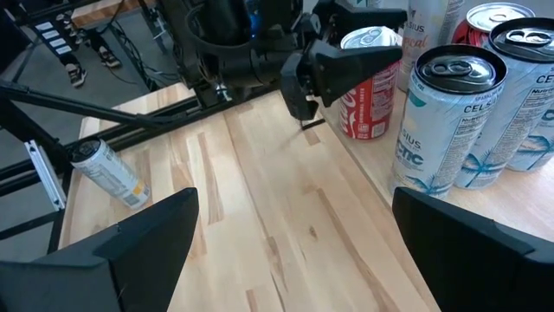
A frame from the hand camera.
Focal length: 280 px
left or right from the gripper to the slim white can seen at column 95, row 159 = left
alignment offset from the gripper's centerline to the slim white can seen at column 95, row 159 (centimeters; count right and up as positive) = -29.4, -10.7
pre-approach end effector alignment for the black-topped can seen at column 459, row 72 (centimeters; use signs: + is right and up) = 11.1, 4.2
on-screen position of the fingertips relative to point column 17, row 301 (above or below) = above
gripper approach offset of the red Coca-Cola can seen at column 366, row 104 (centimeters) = 20.7
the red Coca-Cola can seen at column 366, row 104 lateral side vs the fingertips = right
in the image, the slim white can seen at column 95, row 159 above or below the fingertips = above
